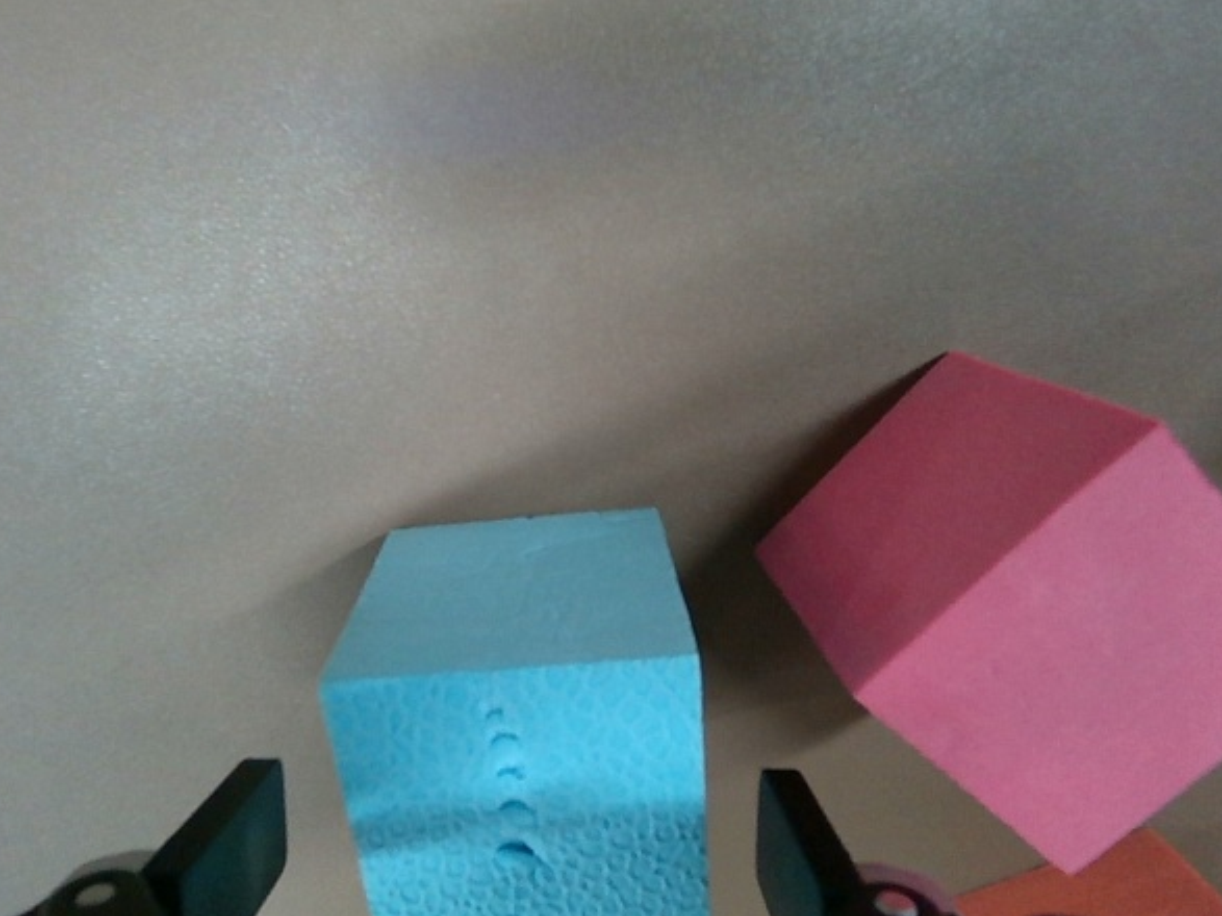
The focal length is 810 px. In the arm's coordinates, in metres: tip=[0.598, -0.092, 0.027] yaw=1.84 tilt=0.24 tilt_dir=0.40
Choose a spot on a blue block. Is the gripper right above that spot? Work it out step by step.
Blue block: at (513, 677)
Going straight down, the gripper lands at: (522, 809)
Error right in the image ≈ 0.002 m
Error up in the image ≈ 0.047 m
Image right, in the arm's axes = (cos(yaw), sin(yaw)) = (cos(1.84), sin(1.84)) = (-0.266, 0.964)
Image up, in the arm's axes = (-sin(yaw), cos(yaw)) = (-0.964, -0.266)
Move = error right * image right + error up * image up = 0.002 * (-0.266, 0.964) + 0.047 * (-0.964, -0.266) = (-0.046, -0.011) m
New position = tip + move = (0.598, -0.092) + (-0.046, -0.011) = (0.552, -0.103) m
Length of the move = sqrt((-0.046)^2 + (-0.011)^2) = 0.047 m
Lined up (within 0.02 m)? 0.047 >= 0.02, so no
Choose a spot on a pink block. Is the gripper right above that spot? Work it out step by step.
Pink block: at (1008, 569)
Going straight down, the gripper lands at: (522, 809)
Error right in the image ≈ 0.077 m
Error up in the image ≈ 0.062 m
Image right, in the arm's axes = (cos(yaw), sin(yaw)) = (cos(1.84), sin(1.84)) = (-0.266, 0.964)
Image up, in the arm's axes = (-sin(yaw), cos(yaw)) = (-0.964, -0.266)
Move = error right * image right + error up * image up = 0.077 * (-0.266, 0.964) + 0.062 * (-0.964, -0.266) = (-0.080, 0.058) m
New position = tip + move = (0.598, -0.092) + (-0.080, 0.058) = (0.518, -0.034) m
Length of the move = sqrt((-0.080)^2 + 0.058^2) = 0.099 m
Lined up (within 0.02 m)? 0.099 >= 0.02, so no
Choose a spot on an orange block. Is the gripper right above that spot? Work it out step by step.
Orange block: at (1141, 889)
Going straight down, the gripper lands at: (522, 809)
Error right in the image ≈ 0.157 m
Error up in the image ≈ -0.052 m
Image right, in the arm's axes = (cos(yaw), sin(yaw)) = (cos(1.84), sin(1.84)) = (-0.266, 0.964)
Image up, in the arm's axes = (-sin(yaw), cos(yaw)) = (-0.964, -0.266)
Move = error right * image right + error up * image up = 0.157 * (-0.266, 0.964) + (-0.052) * (-0.964, -0.266) = (0.008, 0.165) m
New position = tip + move = (0.598, -0.092) + (0.008, 0.165) = (0.606, 0.073) m
Length of the move = sqrt(0.008^2 + 0.165^2) = 0.165 m
Lined up (within 0.02 m)? 0.165 >= 0.02, so no
